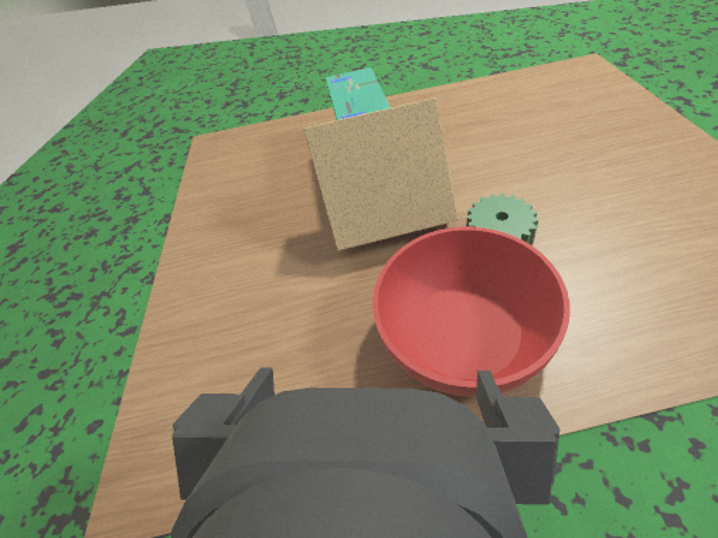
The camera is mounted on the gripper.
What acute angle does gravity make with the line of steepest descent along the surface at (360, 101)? 90 deg
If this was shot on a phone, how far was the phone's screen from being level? 41 deg
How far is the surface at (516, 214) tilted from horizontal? 1 deg
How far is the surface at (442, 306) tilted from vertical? 90 deg
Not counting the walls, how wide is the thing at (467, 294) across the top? 4 inches
